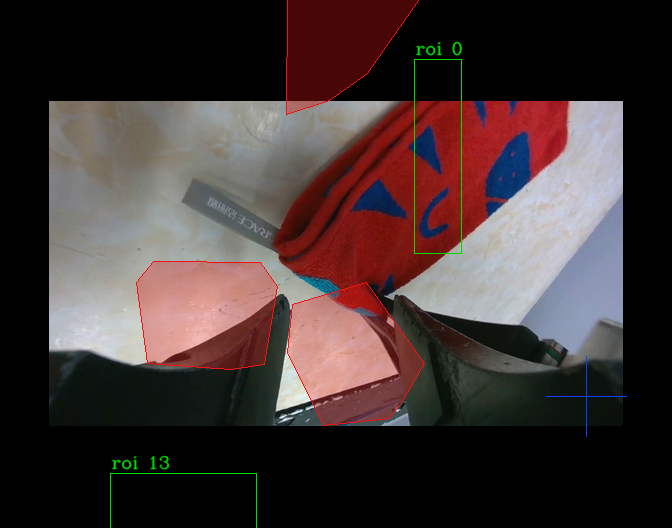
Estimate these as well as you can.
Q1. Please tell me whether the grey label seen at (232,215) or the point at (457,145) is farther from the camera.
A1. the point at (457,145)

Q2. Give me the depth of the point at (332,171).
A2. 15.9 centimeters

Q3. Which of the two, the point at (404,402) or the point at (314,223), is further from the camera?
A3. the point at (404,402)

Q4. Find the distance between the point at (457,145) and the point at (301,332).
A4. 17.4 centimeters

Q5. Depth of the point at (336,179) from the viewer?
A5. 16.2 centimeters

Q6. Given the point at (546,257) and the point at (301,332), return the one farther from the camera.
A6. the point at (546,257)

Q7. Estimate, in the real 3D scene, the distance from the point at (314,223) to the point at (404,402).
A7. 40.3 centimeters

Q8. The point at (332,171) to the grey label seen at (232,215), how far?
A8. 5.8 centimeters

